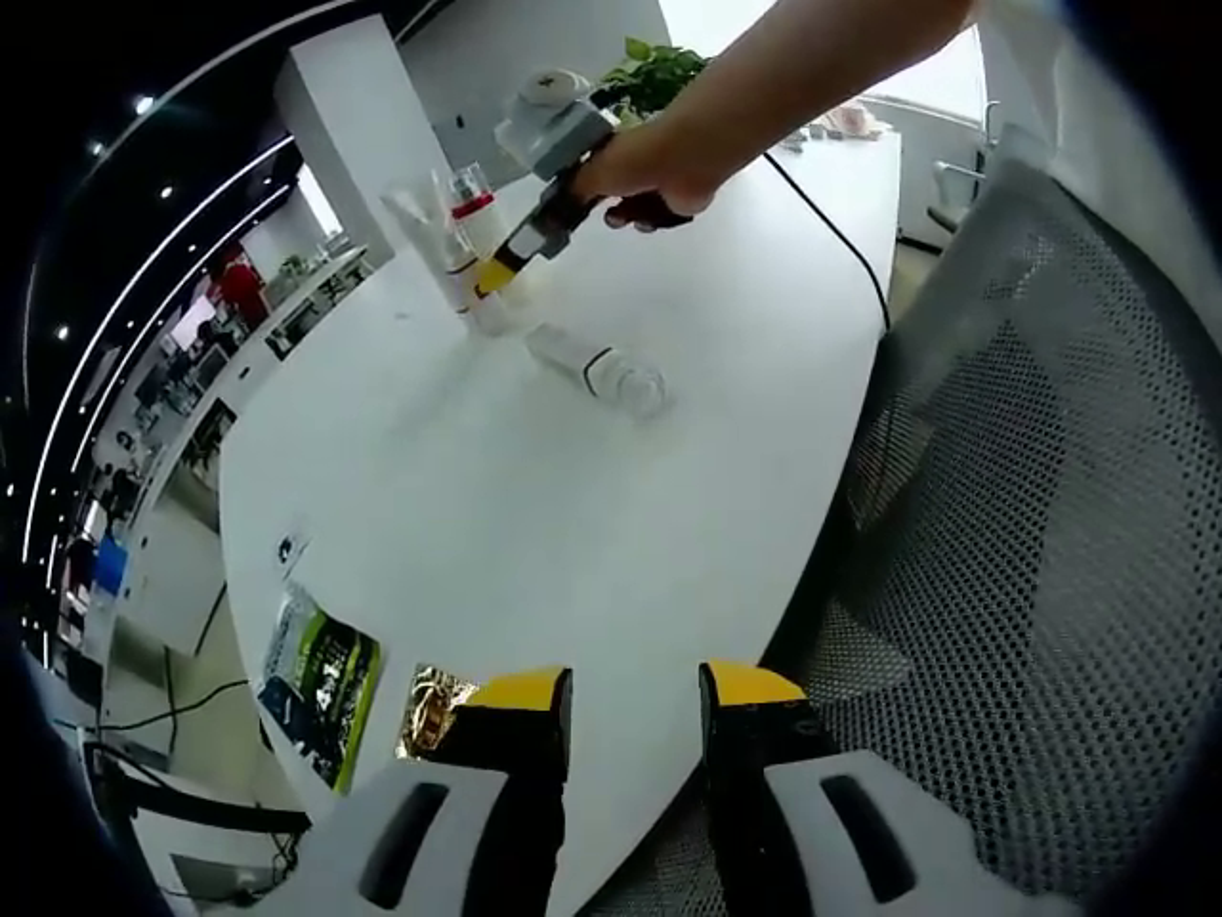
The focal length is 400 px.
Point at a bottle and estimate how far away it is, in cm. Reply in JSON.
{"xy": [608, 373], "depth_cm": 24.4}
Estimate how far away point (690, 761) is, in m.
0.136
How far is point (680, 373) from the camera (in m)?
0.259
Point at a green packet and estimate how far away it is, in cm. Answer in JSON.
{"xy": [319, 663], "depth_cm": 19.8}
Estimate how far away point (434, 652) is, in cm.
19.1
